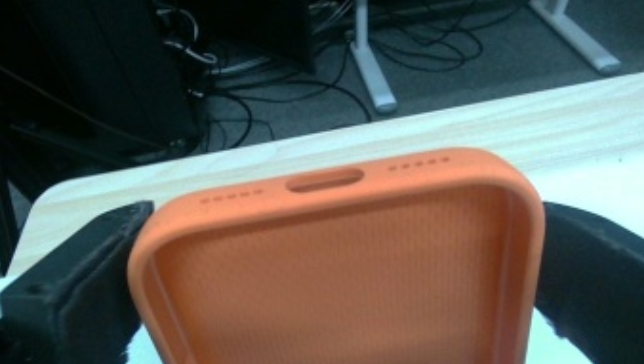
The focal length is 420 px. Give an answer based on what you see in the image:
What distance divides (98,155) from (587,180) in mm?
1162

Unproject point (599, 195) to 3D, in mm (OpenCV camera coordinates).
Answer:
(160, 8, 243)

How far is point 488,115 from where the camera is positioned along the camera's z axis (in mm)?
332

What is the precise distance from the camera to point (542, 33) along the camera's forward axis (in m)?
1.549

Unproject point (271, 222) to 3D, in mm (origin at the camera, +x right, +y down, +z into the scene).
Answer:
(-8, 7, 68)

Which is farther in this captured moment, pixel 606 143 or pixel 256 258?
pixel 606 143

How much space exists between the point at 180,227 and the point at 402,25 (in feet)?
5.810

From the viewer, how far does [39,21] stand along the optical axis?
36.24 inches

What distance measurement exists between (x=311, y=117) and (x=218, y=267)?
1.314 m

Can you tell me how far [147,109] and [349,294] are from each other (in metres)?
1.184

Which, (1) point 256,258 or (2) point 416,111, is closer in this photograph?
(1) point 256,258

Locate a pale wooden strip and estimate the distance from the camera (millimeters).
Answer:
(570, 117), 320 millimeters

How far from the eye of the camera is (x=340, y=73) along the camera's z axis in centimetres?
151.0

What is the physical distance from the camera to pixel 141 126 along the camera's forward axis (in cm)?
116.3

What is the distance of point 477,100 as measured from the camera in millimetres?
1338

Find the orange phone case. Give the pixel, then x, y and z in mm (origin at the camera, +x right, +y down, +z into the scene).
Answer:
[336,288], at (3, 20, 76)

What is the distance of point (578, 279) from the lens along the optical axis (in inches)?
3.12

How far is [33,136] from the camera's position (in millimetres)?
997

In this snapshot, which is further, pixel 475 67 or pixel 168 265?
pixel 475 67
